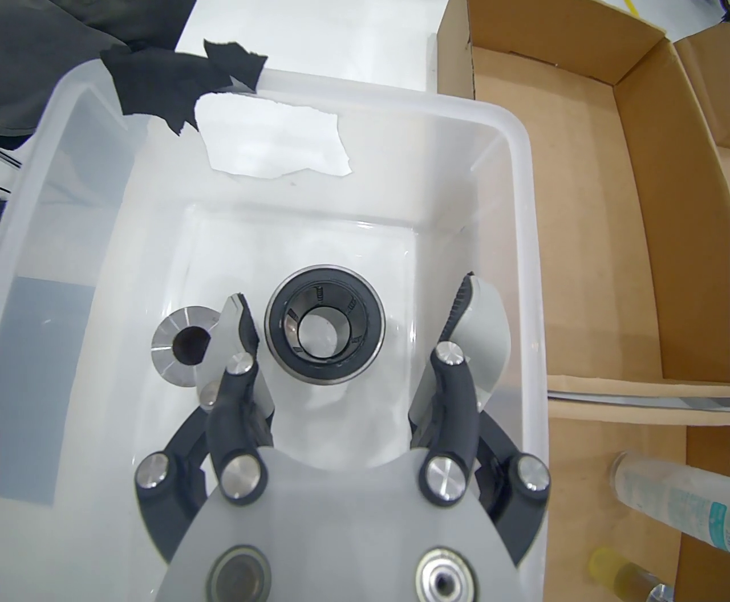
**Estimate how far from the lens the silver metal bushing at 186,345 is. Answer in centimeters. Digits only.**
13.1

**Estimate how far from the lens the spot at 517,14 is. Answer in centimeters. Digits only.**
22.3

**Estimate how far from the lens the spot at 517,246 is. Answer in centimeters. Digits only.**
10.5

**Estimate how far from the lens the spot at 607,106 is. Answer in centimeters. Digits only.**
25.8

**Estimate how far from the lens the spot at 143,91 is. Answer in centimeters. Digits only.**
11.1

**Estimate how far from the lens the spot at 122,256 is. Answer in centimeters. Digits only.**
17.9

